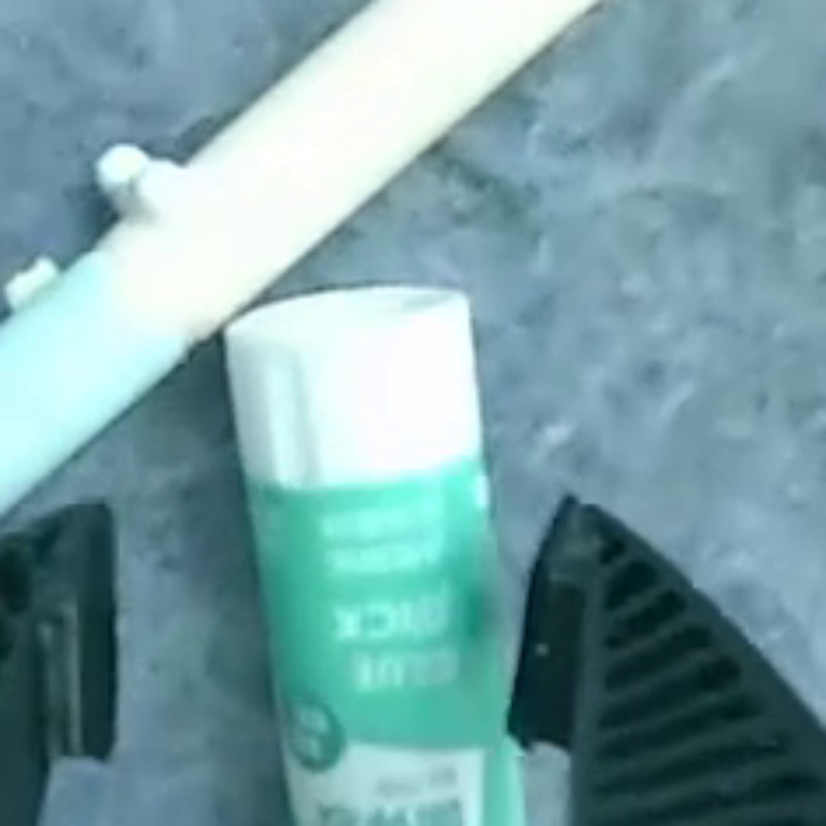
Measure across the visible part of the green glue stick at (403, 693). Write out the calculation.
True size ≈ 1.8 cm
Edges: (276, 708), (505, 682)
Size in the image = √((505 - 276)² + (708 - 682)²) = 230 px
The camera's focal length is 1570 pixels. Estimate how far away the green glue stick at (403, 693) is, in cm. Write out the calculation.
Depth = focal length × true size / size in the image = 1570 × 1.8 / 230 = 12.3 cm
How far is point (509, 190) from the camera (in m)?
0.135
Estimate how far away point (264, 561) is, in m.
0.128
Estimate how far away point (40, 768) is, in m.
0.115
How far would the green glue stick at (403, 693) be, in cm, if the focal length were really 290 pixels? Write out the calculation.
Depth = focal length × true size / size in the image = 290 × 1.8 / 230 = 2.3 cm
